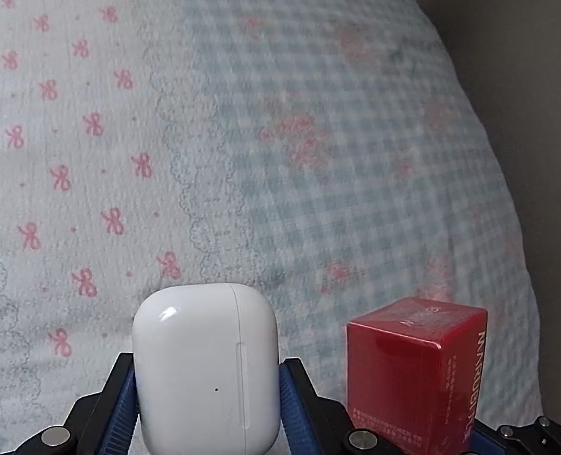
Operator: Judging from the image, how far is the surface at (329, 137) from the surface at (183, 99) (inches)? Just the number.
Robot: 4
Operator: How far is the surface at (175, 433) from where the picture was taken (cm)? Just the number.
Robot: 10
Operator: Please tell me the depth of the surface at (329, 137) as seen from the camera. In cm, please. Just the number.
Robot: 27
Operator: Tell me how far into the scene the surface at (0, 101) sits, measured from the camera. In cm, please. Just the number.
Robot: 18
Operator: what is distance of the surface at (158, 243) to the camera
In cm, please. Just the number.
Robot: 21
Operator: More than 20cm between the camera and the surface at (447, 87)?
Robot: Yes
